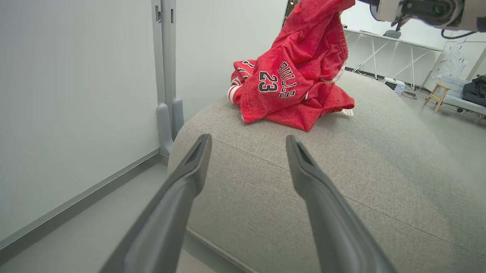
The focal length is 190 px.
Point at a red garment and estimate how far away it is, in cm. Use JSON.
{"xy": [284, 91], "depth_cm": 28.1}
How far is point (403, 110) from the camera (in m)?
0.49
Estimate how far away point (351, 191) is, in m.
0.24
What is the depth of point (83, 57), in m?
0.35
